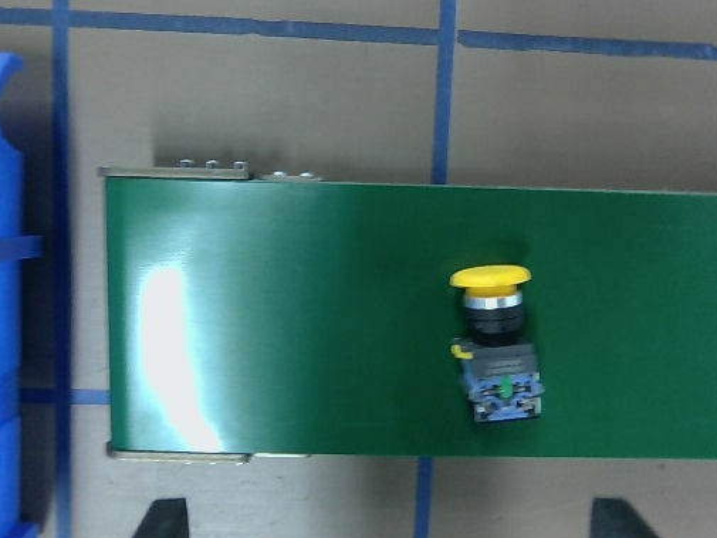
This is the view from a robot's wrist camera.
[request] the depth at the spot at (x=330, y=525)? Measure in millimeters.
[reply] 441 millimeters
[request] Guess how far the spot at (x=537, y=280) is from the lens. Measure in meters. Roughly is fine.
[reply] 0.36 meters
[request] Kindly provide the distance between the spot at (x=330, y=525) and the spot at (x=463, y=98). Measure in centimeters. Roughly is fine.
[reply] 29 centimeters
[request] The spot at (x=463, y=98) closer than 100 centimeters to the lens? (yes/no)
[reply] yes
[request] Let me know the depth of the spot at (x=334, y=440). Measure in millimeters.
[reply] 364 millimeters
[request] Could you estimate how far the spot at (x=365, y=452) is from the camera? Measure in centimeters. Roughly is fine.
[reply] 36 centimeters
